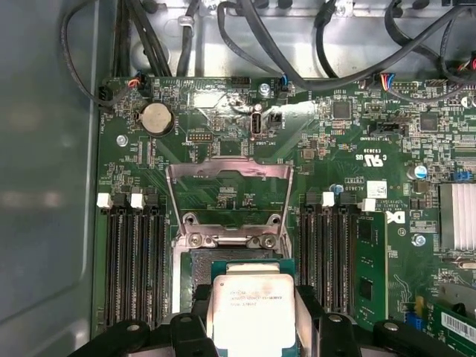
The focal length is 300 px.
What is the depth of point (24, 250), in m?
0.133
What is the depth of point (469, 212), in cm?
18.0
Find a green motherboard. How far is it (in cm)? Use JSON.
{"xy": [366, 243], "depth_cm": 17.3}
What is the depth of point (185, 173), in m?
0.194
